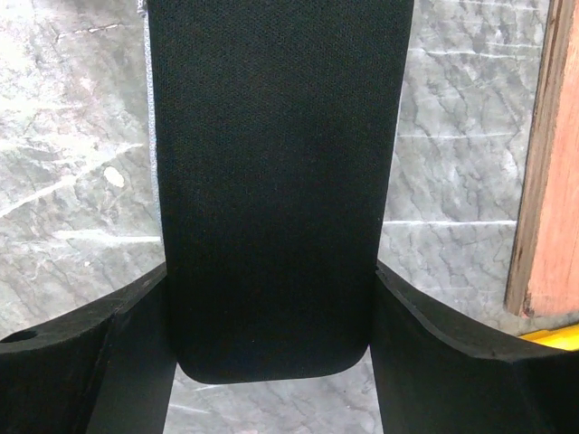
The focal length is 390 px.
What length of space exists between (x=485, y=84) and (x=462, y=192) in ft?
0.156

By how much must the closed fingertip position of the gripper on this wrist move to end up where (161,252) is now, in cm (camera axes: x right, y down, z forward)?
(-4.8, -0.3, 1.3)

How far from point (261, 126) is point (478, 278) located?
0.151 metres

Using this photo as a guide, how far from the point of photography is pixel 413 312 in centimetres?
8.9

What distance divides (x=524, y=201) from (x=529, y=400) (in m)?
0.162

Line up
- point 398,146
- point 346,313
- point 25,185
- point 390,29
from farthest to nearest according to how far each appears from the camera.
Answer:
point 398,146 > point 25,185 > point 346,313 > point 390,29

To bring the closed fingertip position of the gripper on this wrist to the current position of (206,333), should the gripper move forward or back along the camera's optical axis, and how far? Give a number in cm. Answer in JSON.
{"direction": "back", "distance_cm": 3.0}

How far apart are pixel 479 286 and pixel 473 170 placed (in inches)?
2.42

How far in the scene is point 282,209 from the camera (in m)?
0.109

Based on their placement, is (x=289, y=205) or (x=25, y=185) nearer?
(x=289, y=205)

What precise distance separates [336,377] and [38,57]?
7.35 inches

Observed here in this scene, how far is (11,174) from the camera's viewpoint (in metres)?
0.143

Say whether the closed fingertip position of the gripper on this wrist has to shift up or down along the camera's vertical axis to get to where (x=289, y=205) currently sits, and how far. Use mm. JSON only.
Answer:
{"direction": "up", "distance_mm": 21}

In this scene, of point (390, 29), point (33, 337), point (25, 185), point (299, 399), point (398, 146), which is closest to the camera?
point (33, 337)

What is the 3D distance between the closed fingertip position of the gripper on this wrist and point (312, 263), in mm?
36

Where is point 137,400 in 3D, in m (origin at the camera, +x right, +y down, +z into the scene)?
(-0.037, 0.045, 0.095)

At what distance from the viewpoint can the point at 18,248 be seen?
0.495 feet

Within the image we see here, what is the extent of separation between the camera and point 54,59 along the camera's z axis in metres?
0.135

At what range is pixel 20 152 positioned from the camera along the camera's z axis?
0.141 metres

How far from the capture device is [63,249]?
15.4 cm

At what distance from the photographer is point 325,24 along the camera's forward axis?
0.095 m

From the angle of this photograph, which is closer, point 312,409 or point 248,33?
point 248,33

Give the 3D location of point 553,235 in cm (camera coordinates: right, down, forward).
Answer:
(12.4, 0.9, 18.2)

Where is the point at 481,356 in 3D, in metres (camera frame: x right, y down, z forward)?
(0.027, 0.020, 0.055)

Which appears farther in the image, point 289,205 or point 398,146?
point 398,146

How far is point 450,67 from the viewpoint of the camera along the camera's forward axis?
162 mm

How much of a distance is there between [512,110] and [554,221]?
55mm
